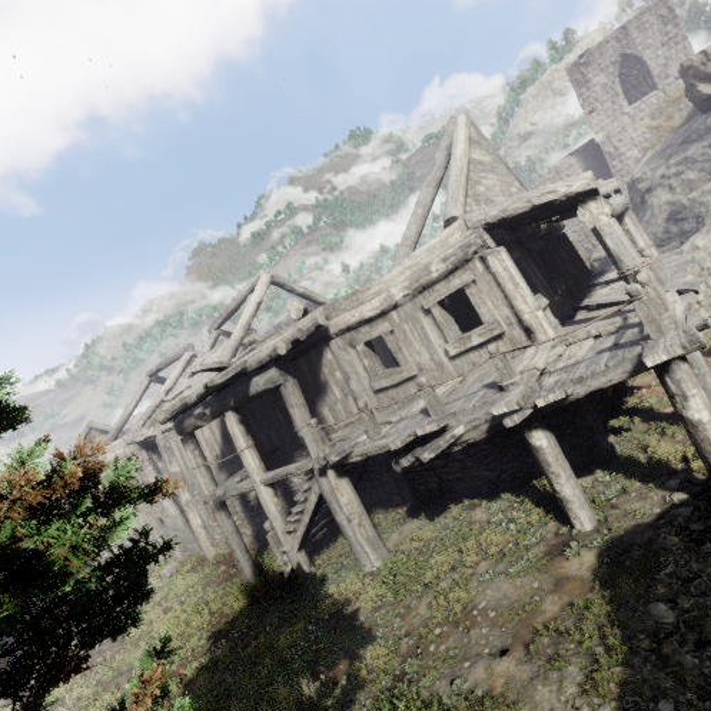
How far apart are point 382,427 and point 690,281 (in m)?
6.58

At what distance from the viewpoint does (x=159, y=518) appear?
20325mm

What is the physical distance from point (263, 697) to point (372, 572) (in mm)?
3157

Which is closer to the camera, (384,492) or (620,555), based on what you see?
(620,555)

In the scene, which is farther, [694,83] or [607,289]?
[694,83]

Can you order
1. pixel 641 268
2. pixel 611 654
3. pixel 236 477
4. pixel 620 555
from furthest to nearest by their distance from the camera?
pixel 236 477
pixel 641 268
pixel 620 555
pixel 611 654

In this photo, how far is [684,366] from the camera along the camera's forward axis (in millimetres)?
5836

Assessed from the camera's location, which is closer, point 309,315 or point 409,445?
point 409,445

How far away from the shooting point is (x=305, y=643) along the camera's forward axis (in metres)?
8.65

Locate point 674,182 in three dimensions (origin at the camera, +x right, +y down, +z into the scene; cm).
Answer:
(1222, -661, 1700)

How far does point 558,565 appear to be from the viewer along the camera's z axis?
674cm

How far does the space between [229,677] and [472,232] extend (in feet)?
33.0

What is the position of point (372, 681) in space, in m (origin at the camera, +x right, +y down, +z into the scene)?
(0.27, 4.96, 6.72)

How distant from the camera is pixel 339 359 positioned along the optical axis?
1198 cm

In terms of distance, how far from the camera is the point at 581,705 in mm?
4537

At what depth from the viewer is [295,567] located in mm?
11518

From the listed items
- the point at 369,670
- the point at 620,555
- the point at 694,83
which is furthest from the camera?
the point at 694,83

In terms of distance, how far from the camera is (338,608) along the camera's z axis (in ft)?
30.5

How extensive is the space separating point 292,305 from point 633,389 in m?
8.87

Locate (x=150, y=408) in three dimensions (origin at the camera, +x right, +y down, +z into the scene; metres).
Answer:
(-8.96, 2.38, 20.82)

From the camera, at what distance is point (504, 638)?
6008mm

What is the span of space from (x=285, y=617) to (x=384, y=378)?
19.5 feet

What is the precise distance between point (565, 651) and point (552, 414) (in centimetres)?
494
